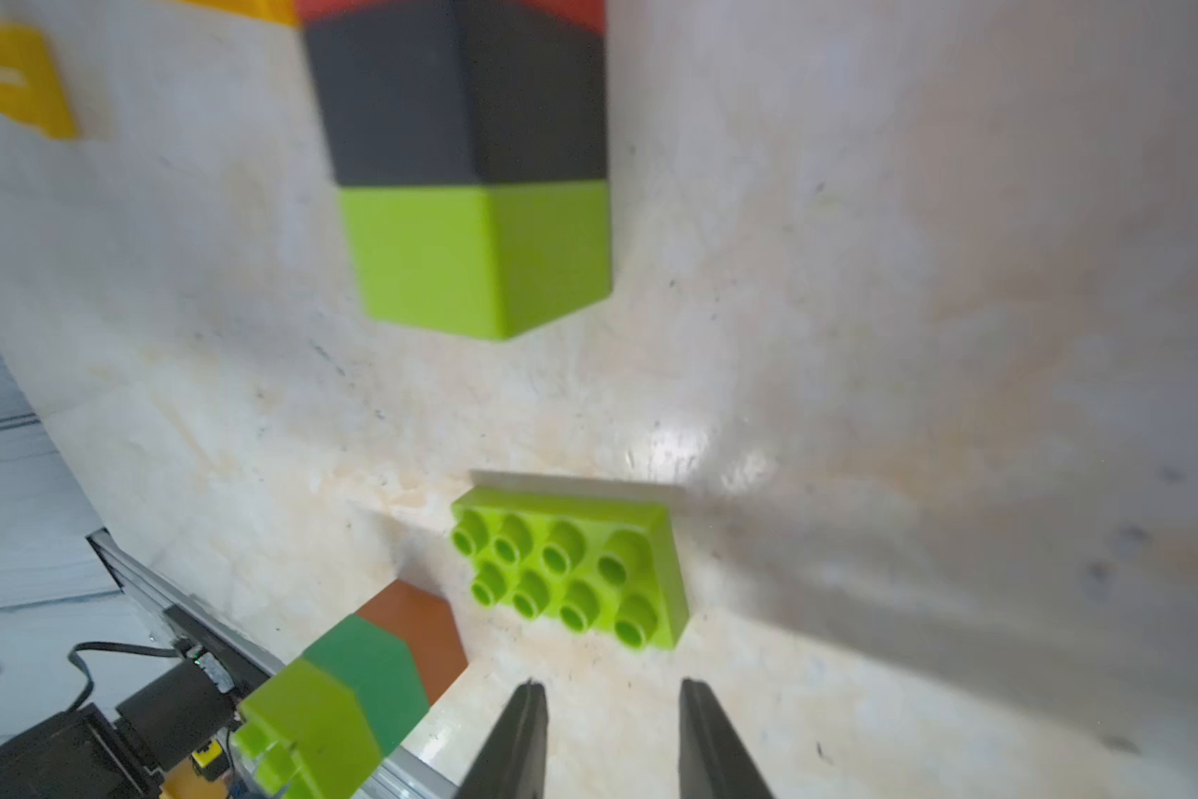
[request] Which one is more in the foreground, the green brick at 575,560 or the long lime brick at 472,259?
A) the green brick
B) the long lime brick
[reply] B
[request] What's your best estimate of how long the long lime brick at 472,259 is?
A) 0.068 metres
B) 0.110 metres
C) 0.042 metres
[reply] C
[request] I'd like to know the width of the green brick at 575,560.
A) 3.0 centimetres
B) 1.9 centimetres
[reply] A
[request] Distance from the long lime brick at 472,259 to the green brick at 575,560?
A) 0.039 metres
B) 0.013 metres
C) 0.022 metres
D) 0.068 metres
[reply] D
